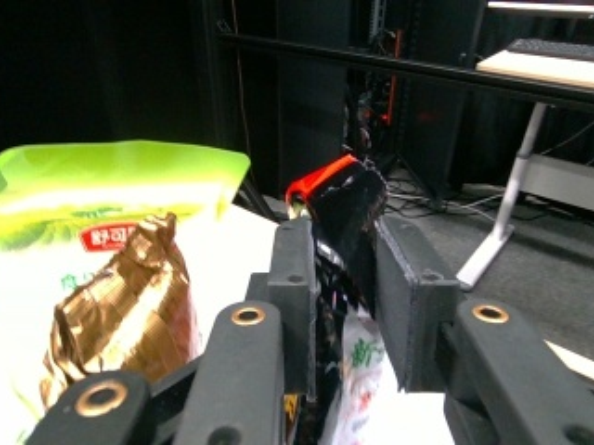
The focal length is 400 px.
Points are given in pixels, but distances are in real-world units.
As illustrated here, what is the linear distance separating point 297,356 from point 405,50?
77.50 inches

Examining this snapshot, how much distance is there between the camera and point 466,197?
6.203 ft

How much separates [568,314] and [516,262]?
0.274m

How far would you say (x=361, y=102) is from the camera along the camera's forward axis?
178.3 centimetres

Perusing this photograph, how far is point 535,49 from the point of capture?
1.138 metres

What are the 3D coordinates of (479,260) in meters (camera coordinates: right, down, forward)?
(0.679, 0.141, 1.474)

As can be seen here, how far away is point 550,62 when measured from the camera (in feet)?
3.436

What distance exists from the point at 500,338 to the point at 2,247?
0.805 ft

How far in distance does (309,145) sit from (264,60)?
38.9cm

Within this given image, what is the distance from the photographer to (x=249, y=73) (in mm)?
1462

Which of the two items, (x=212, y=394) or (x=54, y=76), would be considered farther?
(x=54, y=76)

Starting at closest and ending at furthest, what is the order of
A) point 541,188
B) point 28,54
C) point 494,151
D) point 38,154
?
point 38,154, point 28,54, point 541,188, point 494,151

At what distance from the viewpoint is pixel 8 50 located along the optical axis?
1.004 metres

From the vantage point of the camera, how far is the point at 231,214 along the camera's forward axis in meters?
0.562

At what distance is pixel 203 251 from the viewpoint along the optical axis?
0.269 meters

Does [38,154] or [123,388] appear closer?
[123,388]

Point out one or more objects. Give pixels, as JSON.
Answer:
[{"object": "red pouch", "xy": [338, 201]}, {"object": "brown pouch", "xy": [127, 306]}]

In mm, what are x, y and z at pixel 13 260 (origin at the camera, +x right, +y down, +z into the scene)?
(-155, 21, 225)
